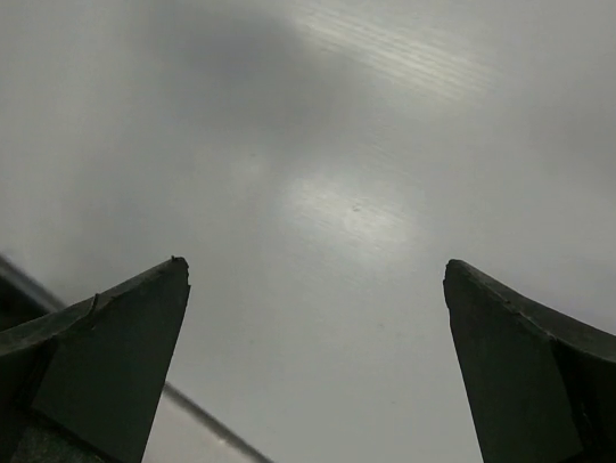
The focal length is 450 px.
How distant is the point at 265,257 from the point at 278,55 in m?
0.177

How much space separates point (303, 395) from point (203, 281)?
0.484 ft

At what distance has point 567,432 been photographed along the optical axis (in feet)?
0.232

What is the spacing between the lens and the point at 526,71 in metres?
0.285

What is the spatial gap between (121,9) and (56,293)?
35.4 centimetres

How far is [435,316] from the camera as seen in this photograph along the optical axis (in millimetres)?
346

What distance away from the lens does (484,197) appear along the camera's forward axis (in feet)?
1.025

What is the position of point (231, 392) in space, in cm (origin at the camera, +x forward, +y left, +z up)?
(46.4, 7.7, -16.4)

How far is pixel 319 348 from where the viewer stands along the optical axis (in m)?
0.403

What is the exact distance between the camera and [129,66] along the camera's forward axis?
1.489 ft

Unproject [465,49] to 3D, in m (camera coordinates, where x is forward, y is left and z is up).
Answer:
(0.301, -0.109, 0.127)

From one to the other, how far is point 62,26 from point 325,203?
36.7cm

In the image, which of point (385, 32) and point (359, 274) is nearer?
point (385, 32)

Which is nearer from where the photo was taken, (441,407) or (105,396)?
(105,396)

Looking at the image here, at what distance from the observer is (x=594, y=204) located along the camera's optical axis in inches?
11.02

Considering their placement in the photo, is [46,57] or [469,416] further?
[46,57]

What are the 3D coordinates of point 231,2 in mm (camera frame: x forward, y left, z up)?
(383, 66, 199)

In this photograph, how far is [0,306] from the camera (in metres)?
0.622

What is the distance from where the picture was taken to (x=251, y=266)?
423 mm

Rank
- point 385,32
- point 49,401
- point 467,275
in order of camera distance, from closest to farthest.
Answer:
point 49,401, point 467,275, point 385,32

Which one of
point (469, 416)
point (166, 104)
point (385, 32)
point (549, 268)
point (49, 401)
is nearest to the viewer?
point (49, 401)

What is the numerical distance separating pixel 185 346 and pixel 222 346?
5.1 centimetres

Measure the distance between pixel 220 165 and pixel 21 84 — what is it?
0.312 meters
